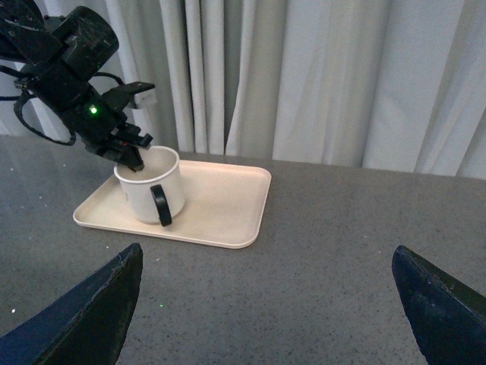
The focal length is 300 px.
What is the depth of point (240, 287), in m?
0.386
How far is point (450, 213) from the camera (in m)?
0.511
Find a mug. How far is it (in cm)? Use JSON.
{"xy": [153, 189], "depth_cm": 42.7}
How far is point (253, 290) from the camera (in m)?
0.382
